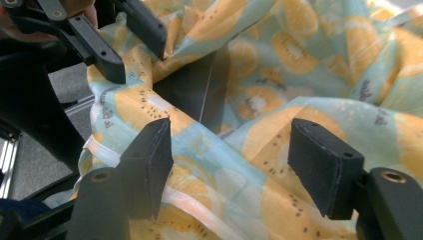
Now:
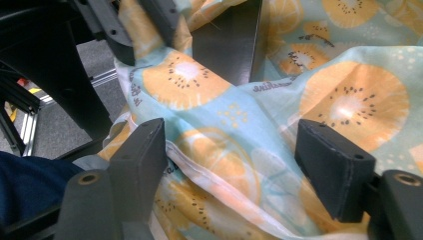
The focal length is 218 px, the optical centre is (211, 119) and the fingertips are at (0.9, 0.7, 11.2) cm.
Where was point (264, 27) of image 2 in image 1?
[224, 71]
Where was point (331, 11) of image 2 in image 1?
[283, 59]
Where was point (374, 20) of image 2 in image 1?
[317, 70]
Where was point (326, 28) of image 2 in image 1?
[279, 73]
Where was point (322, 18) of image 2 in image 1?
[276, 63]
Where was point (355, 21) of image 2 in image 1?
[303, 69]
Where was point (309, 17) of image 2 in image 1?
[265, 62]
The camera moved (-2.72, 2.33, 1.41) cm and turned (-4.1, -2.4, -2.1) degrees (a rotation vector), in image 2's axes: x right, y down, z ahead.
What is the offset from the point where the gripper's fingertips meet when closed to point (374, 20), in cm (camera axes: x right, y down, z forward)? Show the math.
Match in image 1: (317, 70)
Lens distortion: small
Corrected for the turn = (317, 70) rotated by (4.1, 2.4, 2.1) degrees = (333, 56)
Parallax in x = 333 - 374 = -41 px
Pixels from centre = 333 - 211 = 122 px
Depth = (focal length * move right - pixels from centre * move ahead) / parallax = (218 * (-2.72) - 122 * 1.41) / (-41) = (-592.96 - 172.02) / (-41) = -764.98 / (-41) = 18.7 cm
Right of the camera: about 14.2 cm
Down from the camera: about -8.6 cm
Offset = (right, down, depth) - fingertips = (14.2, -8.6, 18.7) - (0.9, 0.7, 11.2) = (13.3, -9.3, 7.5) cm
Would closing now pinch that exact spot? no
